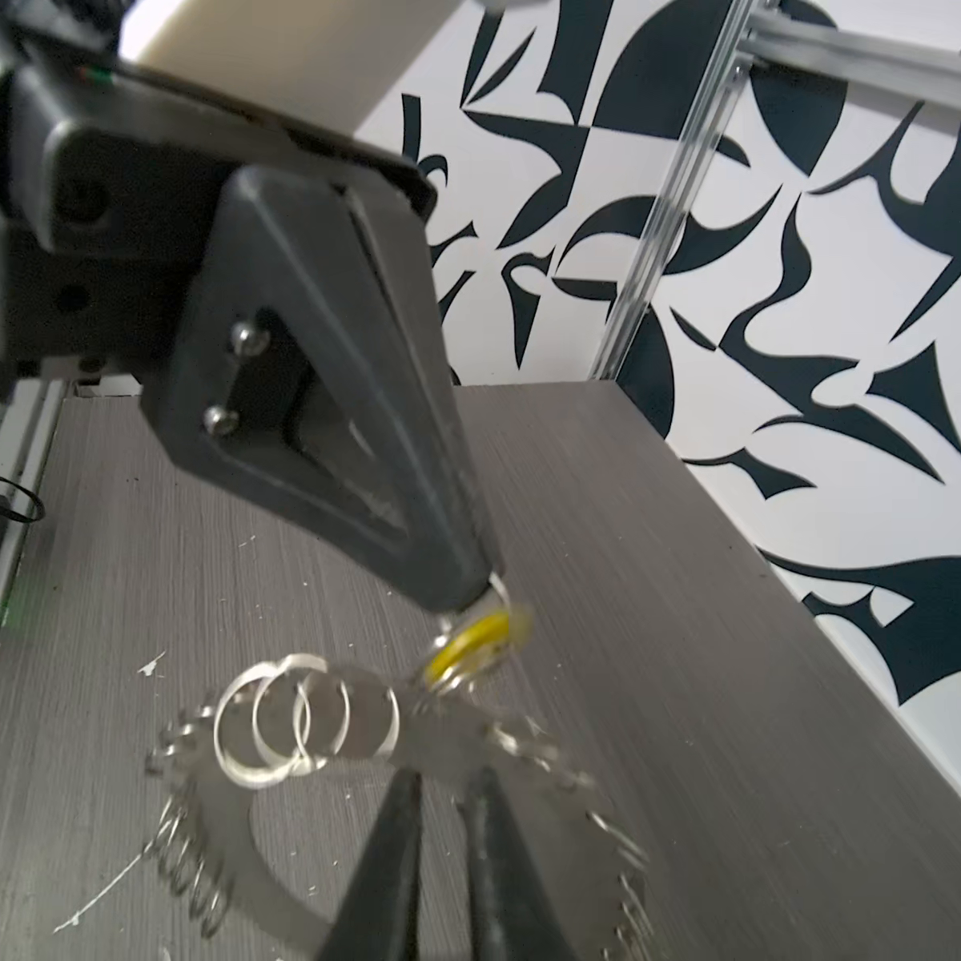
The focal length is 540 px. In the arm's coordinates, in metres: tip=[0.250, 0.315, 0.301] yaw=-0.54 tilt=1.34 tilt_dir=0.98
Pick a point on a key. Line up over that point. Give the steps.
Key: at (475, 653)
Spot straight below the gripper: below the picture
Offset right in the picture ≈ 0.005 m
Offset up in the picture ≈ 0.021 m
Picture right, in the arm's axes = (cos(yaw), sin(yaw)) = (cos(-0.54), sin(-0.54)) = (0.858, -0.514)
Picture up, in the arm's axes = (-sin(yaw), cos(yaw)) = (0.514, 0.858)
Move = offset right · picture right + offset up · picture up = 0.005 · (0.858, -0.514) + 0.021 · (0.514, 0.858) = (0.015, 0.015) m
New position = tip + move = (0.250, 0.315) + (0.015, 0.015) = (0.265, 0.330) m
Distance to move = √(0.015² + 0.015²) = 0.021 m
Lined up before moving (within 0.02 m)? 0.021 ≥ 0.02, so no
